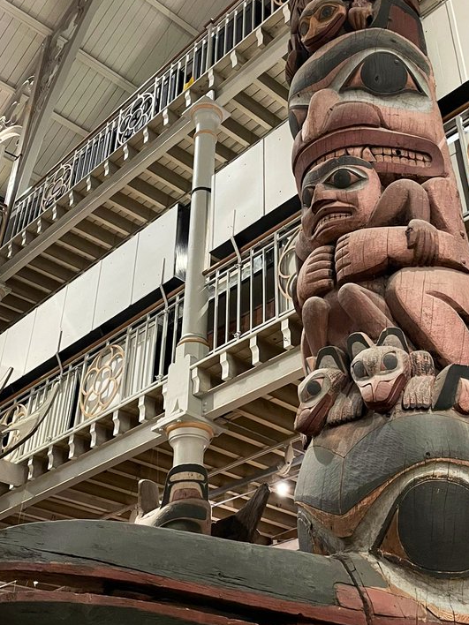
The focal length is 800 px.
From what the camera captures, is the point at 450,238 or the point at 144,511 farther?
the point at 144,511

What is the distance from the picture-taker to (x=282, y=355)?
669 centimetres

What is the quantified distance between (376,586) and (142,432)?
6.20 m

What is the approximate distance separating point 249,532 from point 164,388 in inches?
174

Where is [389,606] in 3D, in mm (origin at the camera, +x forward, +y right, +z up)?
(2013, 382, -720)

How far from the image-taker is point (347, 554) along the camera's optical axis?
7.02 ft

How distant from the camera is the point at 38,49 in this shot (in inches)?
639

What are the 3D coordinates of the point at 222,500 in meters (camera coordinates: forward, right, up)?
(10.75, -0.16, -2.47)

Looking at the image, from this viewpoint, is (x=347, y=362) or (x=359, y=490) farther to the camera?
(x=347, y=362)

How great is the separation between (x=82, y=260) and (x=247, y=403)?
772 centimetres

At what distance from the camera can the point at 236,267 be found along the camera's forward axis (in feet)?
26.6

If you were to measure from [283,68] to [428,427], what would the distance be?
895 cm

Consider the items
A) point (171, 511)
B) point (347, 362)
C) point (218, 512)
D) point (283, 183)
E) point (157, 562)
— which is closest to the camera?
point (157, 562)

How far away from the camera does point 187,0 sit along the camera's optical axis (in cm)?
1550

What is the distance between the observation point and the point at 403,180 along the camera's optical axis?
3.16 meters

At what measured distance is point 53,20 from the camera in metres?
15.9

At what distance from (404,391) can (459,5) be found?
5.94m

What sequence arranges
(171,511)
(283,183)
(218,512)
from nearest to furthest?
1. (171,511)
2. (283,183)
3. (218,512)

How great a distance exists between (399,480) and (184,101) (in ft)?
30.2

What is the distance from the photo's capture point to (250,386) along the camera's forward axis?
6.94 meters

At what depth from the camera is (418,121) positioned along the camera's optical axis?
3.45 metres

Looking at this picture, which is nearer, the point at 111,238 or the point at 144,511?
the point at 144,511

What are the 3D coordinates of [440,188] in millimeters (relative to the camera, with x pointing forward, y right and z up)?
(3254, 842, 508)
